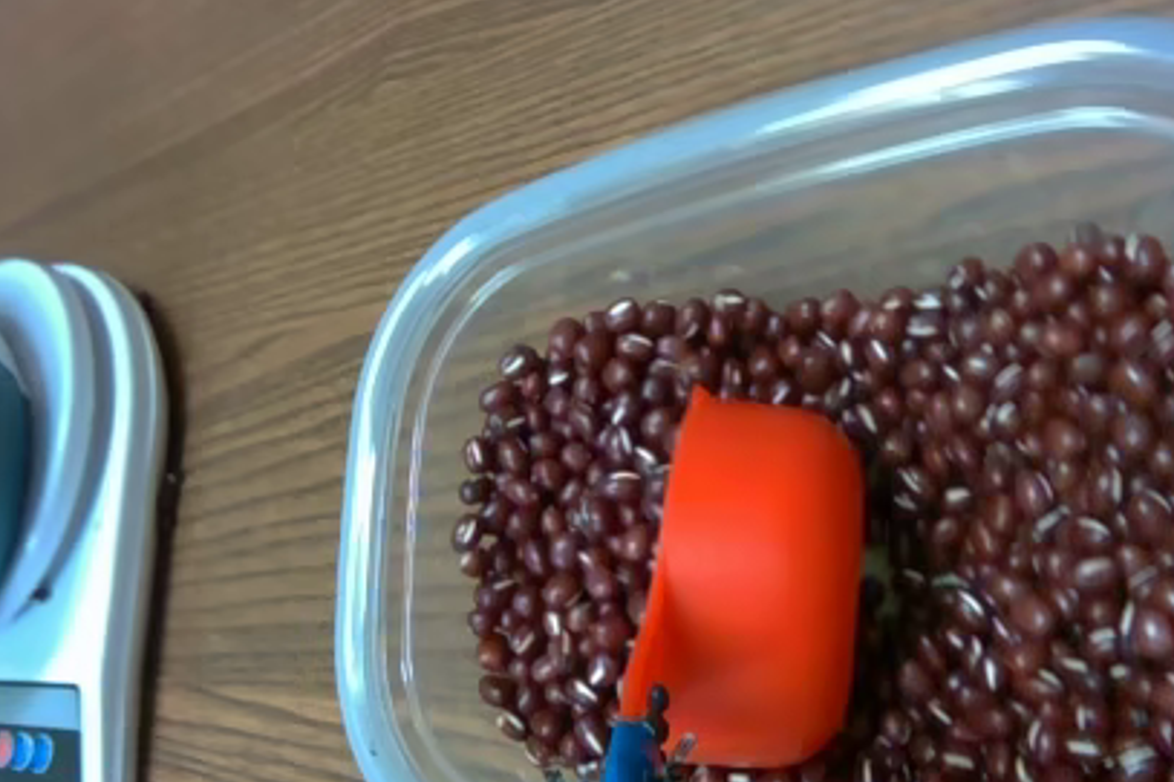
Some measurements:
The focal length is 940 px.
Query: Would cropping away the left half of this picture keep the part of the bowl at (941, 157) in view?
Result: yes
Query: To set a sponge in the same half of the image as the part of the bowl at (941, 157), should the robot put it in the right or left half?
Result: right
